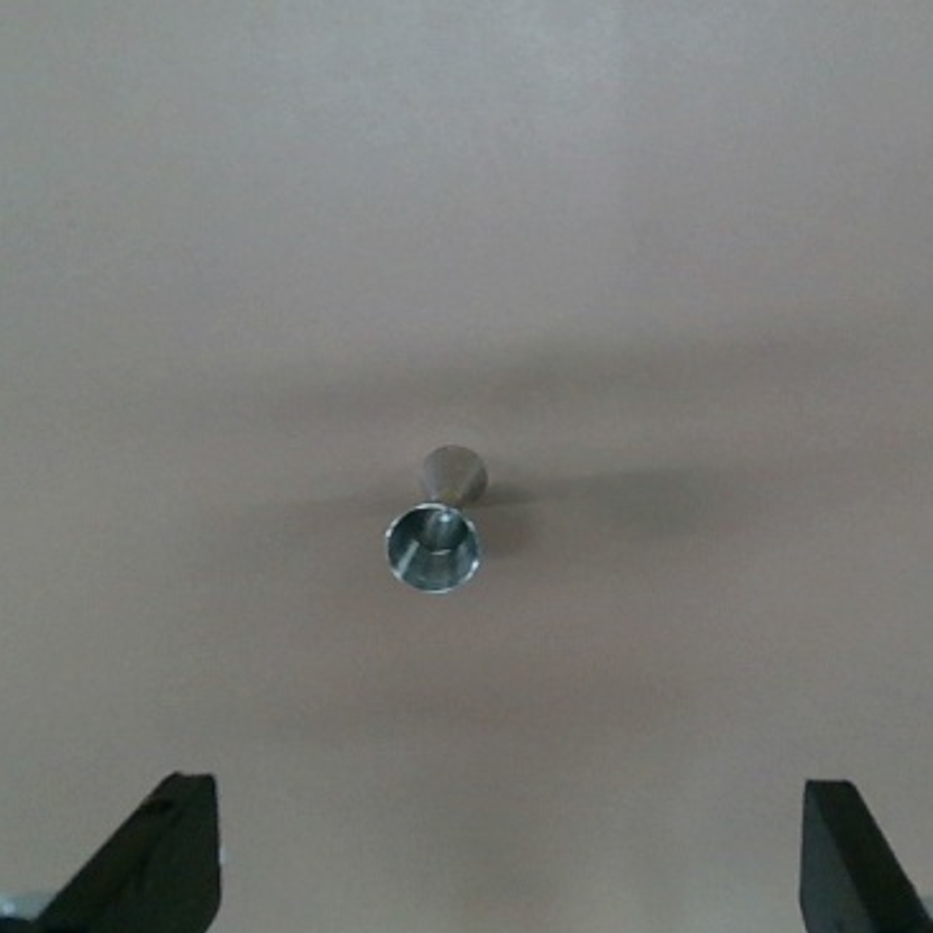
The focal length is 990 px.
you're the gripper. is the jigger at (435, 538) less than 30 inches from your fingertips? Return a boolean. true
